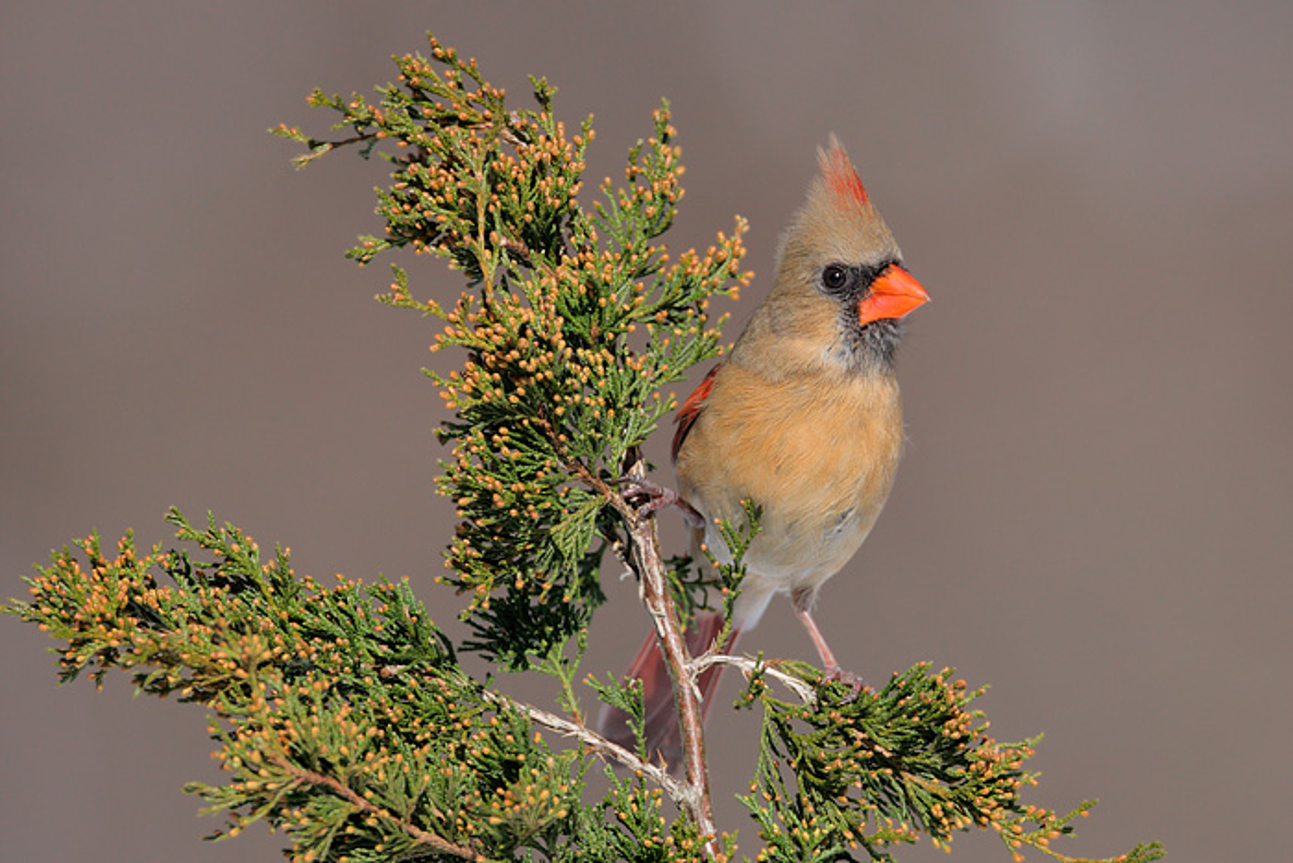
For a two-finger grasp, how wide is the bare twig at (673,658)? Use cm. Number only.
0.6

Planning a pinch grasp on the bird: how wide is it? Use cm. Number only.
6.5

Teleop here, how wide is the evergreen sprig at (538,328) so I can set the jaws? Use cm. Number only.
7.4

